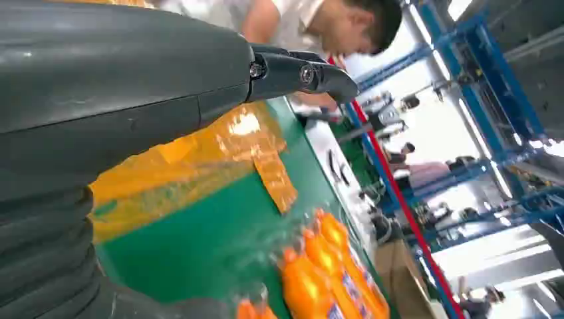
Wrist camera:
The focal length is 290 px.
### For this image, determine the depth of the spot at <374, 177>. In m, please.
Around 2.449 meters.

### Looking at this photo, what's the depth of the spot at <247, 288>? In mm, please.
378 millimeters from the camera.

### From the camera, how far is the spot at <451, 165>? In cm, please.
Around 258.5 centimeters.

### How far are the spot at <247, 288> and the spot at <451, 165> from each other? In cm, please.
It's about 270.1 centimeters.

